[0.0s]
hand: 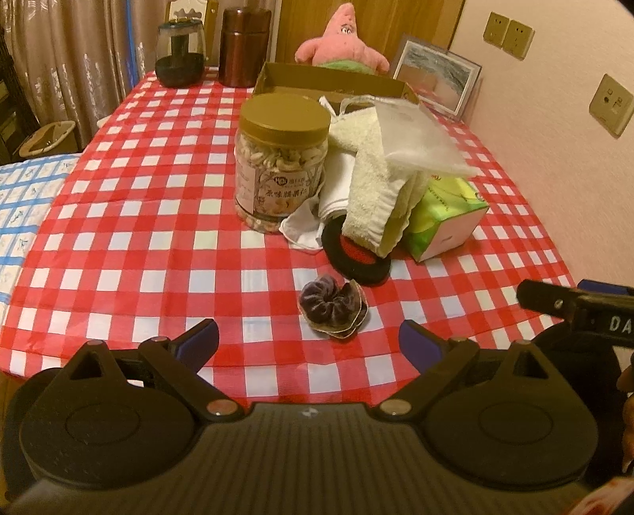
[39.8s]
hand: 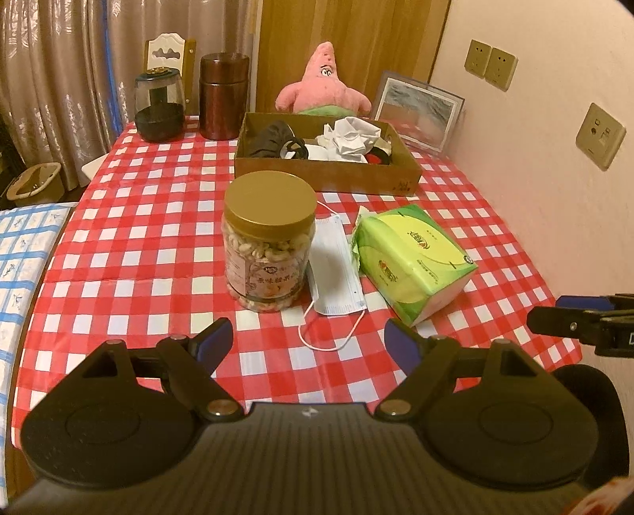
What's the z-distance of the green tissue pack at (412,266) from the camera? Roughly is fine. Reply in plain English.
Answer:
The depth is 308 millimeters.
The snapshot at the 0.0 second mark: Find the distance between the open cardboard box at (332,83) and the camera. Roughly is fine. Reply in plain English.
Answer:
Close to 601 millimeters.
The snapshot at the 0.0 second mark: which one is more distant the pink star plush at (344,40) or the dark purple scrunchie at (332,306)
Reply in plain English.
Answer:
The pink star plush is farther.
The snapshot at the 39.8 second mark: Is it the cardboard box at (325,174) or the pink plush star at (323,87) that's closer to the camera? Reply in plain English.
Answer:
Looks like the cardboard box.
